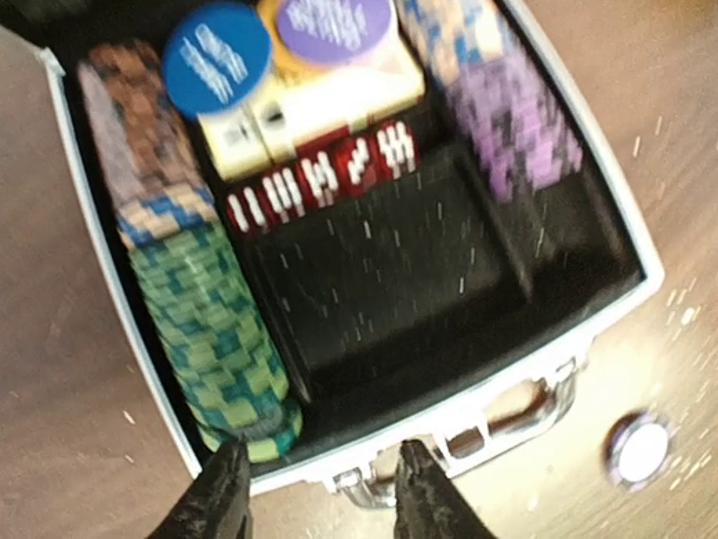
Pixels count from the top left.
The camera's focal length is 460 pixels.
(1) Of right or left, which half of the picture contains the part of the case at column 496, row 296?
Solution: Right
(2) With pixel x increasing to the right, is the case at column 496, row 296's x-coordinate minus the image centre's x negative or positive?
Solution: Positive
